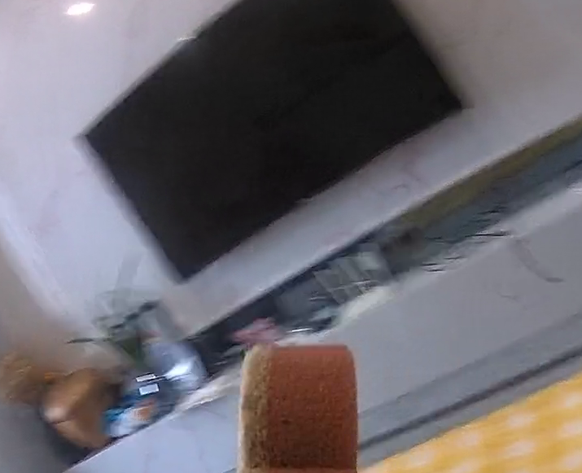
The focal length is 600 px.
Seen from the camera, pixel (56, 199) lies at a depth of 2.40 metres.
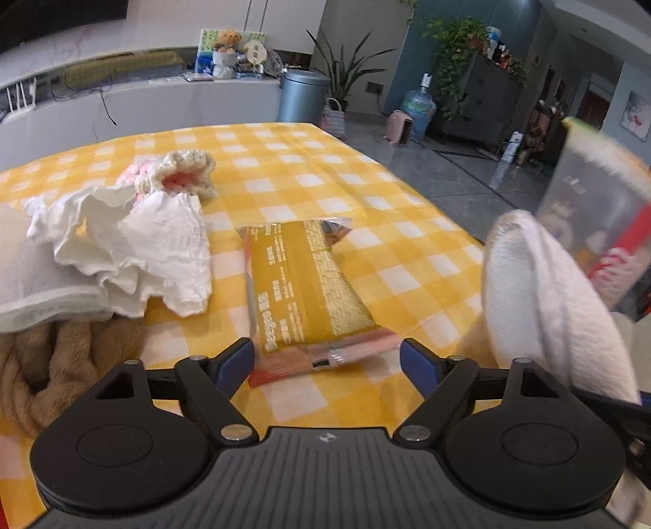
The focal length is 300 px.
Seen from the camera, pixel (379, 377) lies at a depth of 0.18 metres.
